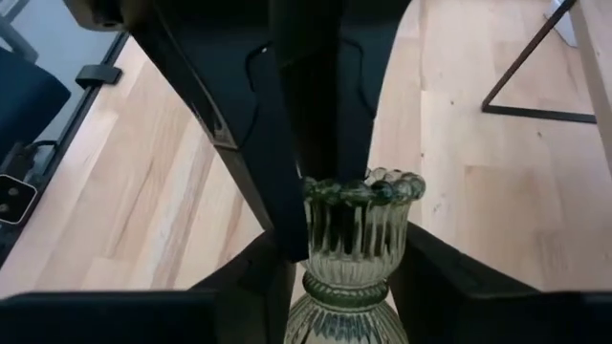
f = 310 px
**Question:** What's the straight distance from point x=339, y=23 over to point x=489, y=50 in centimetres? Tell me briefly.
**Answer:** 44.5 cm or so.

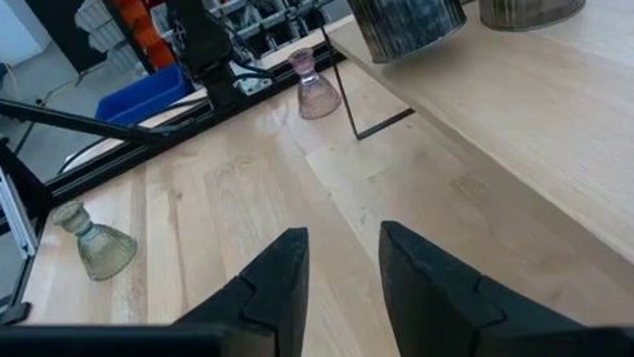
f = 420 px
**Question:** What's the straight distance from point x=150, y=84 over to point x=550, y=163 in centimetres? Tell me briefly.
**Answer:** 264.4 cm or so.

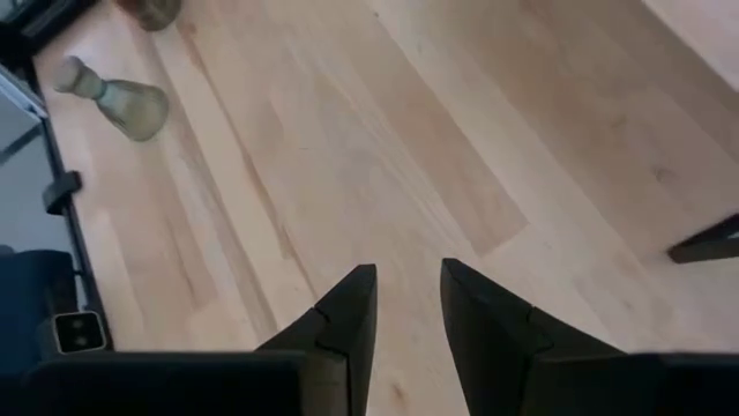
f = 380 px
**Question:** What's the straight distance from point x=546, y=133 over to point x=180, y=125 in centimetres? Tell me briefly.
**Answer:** 38.7 cm or so.

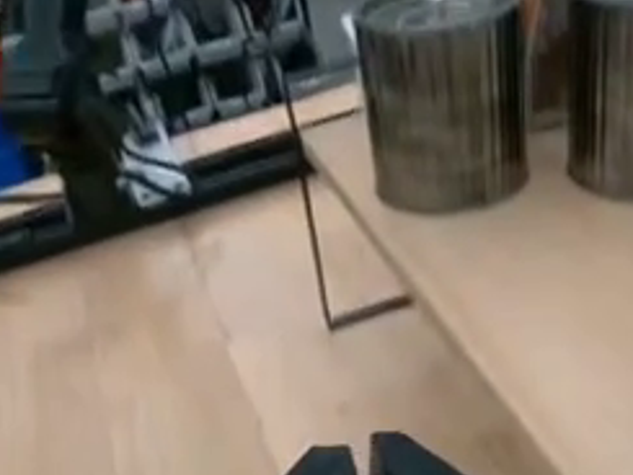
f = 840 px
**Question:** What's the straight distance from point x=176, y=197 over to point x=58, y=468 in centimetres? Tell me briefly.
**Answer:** 32.4 cm or so.

